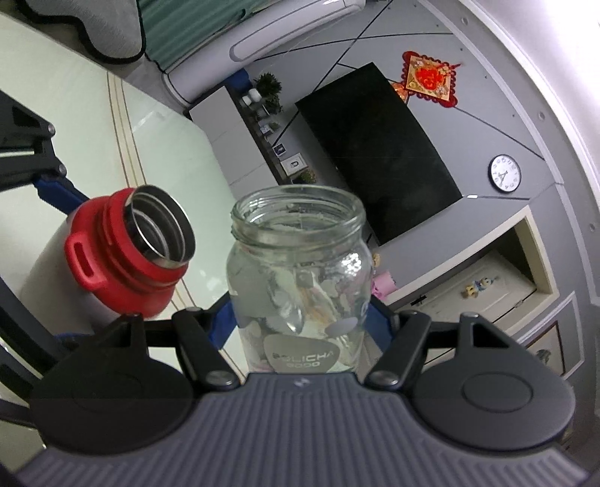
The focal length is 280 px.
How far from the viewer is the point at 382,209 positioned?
1750mm

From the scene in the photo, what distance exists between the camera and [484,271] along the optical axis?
2.300 meters

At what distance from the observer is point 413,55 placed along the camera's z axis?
1.792m

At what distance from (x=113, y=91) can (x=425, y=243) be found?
1.882m

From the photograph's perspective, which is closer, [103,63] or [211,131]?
[103,63]

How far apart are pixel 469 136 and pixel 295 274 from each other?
2.165 meters

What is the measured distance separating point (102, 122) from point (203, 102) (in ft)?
5.805

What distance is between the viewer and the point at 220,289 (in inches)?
15.35

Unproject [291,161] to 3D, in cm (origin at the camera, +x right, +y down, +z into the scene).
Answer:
(-6.8, -49.9, 195.8)

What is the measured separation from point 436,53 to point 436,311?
2.298 meters

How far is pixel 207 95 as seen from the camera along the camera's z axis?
187.9 centimetres

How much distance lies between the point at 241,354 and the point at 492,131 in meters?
2.230

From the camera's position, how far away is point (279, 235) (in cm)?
8.9

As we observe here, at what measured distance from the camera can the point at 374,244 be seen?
1847mm

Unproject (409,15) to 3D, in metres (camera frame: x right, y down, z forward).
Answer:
(0.966, -1.927, 1.786)

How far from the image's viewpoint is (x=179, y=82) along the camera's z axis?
178.6 centimetres

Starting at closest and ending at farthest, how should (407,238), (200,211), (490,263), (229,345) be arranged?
(229,345)
(200,211)
(407,238)
(490,263)

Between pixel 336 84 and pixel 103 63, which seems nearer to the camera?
pixel 103 63

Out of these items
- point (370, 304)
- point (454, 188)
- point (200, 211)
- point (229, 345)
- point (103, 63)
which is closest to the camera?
point (370, 304)

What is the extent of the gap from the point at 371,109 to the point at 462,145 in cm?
72.6

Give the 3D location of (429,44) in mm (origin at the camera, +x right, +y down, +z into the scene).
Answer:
(1075, -1565, 1759)

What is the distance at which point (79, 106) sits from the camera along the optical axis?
0.252 meters

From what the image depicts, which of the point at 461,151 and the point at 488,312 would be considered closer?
the point at 461,151
